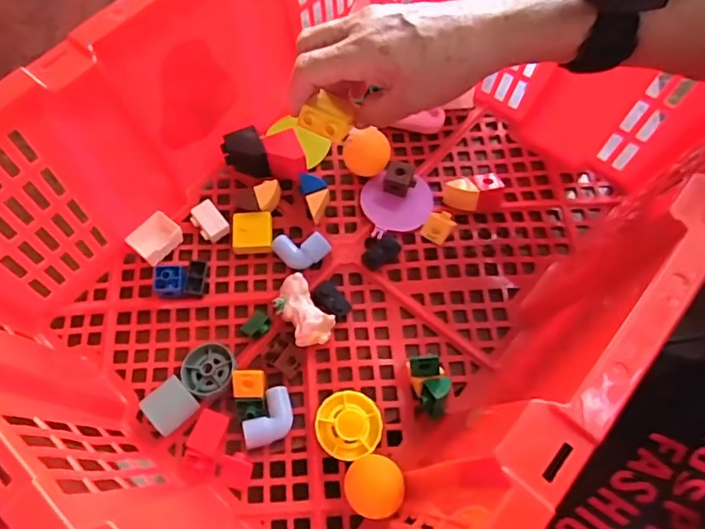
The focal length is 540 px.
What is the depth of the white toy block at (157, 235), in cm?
43.4
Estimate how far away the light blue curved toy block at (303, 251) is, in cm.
42.8
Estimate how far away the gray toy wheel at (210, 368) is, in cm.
39.3
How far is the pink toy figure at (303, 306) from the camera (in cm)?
39.7
